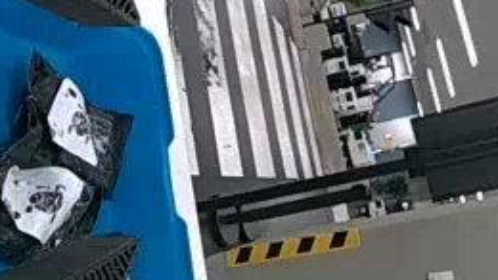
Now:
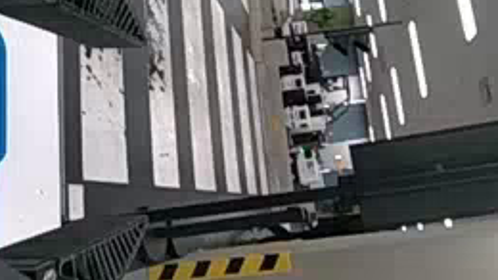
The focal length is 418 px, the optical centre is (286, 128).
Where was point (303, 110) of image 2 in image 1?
[349, 92]
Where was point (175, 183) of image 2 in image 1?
[239, 172]
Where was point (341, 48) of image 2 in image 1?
[383, 26]
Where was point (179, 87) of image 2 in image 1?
[232, 79]
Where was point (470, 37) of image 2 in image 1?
out of view
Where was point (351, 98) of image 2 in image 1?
[396, 75]
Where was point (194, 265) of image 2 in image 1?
[267, 246]
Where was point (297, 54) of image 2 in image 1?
[338, 37]
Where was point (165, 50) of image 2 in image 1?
[217, 46]
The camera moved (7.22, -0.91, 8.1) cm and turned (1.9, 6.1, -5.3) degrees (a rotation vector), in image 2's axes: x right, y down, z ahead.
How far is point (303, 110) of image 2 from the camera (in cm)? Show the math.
Same point in image 1: (349, 92)
Lens distortion: small
With the camera's turn undone = (349, 92) rotated by (-1.9, -6.1, 5.3) degrees = (306, 110)
Parallax in x = 306 - 303 = 3 px, too small to triangulate
Depth ≈ 999.9 cm
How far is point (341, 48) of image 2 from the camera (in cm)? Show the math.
Same point in image 1: (383, 26)
Lens distortion: small
With the camera's turn undone = (383, 26) rotated by (-1.9, -6.1, 5.3) degrees = (345, 50)
Parallax in x = 345 - 341 = 4 px, too small to triangulate
Depth ≈ 733.7 cm
